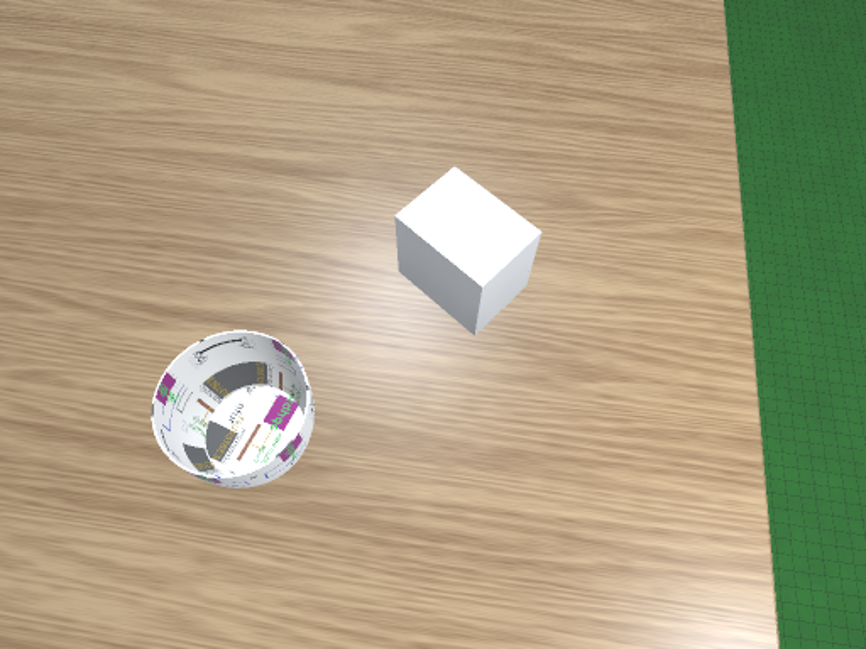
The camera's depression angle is 64°.
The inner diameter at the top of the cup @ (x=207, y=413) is 8.0 cm.
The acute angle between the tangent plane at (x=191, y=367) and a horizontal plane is 86°.
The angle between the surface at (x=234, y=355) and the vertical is 7°.
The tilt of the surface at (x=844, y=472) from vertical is 90°.
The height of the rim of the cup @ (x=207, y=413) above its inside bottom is 5.6 cm.
